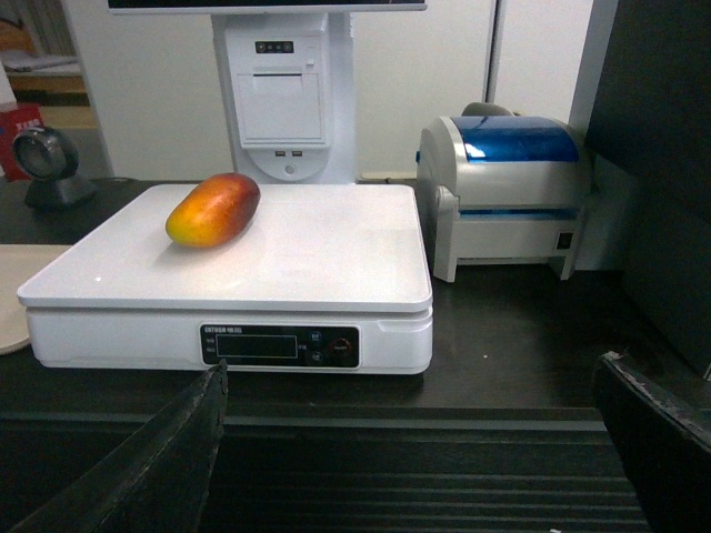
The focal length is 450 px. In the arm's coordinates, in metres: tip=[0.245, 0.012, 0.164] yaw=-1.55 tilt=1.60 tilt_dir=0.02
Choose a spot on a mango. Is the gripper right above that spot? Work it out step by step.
Mango: pixel (213, 211)
Going straight down, the gripper lands: below the image
Error right in the image ≈ -0.151 m
Error up in the image ≈ 0.314 m
Image right, in the arm's axes = (cos(yaw), sin(yaw)) = (cos(-1.55), sin(-1.55)) = (0.021, -1.000)
Image up, in the arm's axes = (-sin(yaw), cos(yaw)) = (1.000, 0.021)
Move = error right × image right + error up × image up = -0.151 × (0.021, -1.000) + 0.314 × (1.000, 0.021) = (0.311, 0.158) m
New position = tip + move = (0.245, 0.012) + (0.311, 0.158) = (0.556, 0.170) m
Length of the move = √(0.311² + 0.158²) = 0.349 m
Lined up (within 0.02 m)? 0.349 ≥ 0.02, so no
